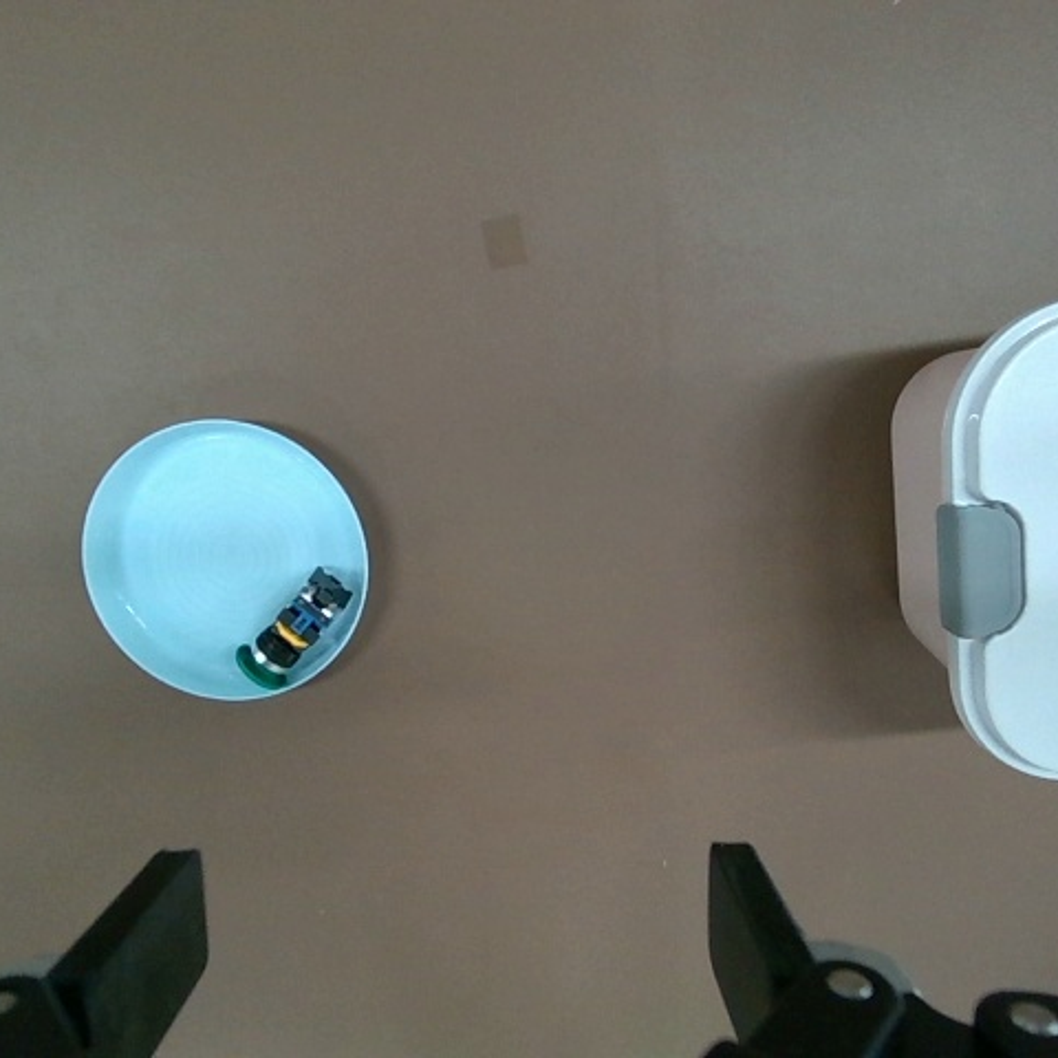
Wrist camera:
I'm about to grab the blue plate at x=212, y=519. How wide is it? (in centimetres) My estimate is 18.7 centimetres.
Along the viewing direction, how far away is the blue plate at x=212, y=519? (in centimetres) Depth: 56.2 centimetres.
